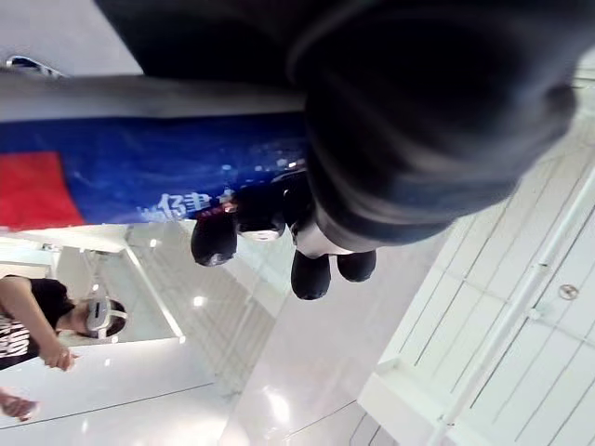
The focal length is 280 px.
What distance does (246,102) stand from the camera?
0.240 feet

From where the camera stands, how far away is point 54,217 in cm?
6.7

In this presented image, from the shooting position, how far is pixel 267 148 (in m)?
0.078

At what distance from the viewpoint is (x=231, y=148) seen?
74mm

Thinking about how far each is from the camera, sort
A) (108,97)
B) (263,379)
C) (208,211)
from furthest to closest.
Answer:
(263,379) > (208,211) > (108,97)

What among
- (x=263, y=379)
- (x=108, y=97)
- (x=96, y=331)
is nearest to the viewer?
(x=108, y=97)

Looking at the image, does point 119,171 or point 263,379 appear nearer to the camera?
point 119,171

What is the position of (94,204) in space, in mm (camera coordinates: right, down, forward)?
(-52, -7, 69)

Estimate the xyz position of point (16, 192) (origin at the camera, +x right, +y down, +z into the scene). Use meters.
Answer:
(-0.061, -0.009, 0.059)

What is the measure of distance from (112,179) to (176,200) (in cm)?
1.6

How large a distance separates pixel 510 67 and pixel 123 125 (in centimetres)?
7.5

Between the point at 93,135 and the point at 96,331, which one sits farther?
the point at 96,331

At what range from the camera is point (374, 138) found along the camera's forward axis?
5.8 cm

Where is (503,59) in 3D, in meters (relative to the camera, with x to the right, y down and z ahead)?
(0.031, -0.028, 0.045)

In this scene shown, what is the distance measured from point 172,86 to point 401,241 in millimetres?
69

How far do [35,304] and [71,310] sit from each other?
13.9cm

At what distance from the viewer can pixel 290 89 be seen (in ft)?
0.249

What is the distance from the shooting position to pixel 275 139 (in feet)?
0.255

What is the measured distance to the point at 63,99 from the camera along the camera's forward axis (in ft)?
0.190

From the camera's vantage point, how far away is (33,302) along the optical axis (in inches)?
40.02

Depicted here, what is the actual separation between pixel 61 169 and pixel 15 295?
137.9cm

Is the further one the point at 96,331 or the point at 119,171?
the point at 96,331
